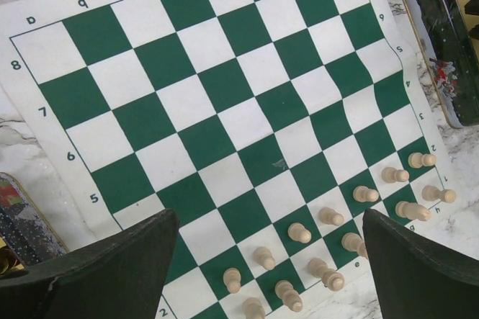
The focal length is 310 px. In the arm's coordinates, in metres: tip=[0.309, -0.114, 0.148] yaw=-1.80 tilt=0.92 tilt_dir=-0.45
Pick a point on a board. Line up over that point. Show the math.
Board: at (219, 109)
Going straight down, the gripper lands at: (233, 200)
Error right in the picture ≈ -0.013 m
Error up in the picture ≈ 0.078 m
Picture right, in the arm's axes = (cos(yaw), sin(yaw)) = (cos(-1.80), sin(-1.80)) = (-0.227, -0.974)
Picture up, in the arm's axes = (-sin(yaw), cos(yaw)) = (0.974, -0.227)
Move = error right * picture right + error up * picture up = -0.013 * (-0.227, -0.974) + 0.078 * (0.974, -0.227) = (0.079, -0.005) m
Goal = tip + move = (0.309, -0.114) + (0.079, -0.005) = (0.388, -0.119) m
Distance to move = sqrt(0.079^2 + (-0.005)^2) = 0.079 m
Already lined up (within 0.02 m)? 0.079 >= 0.02, so no
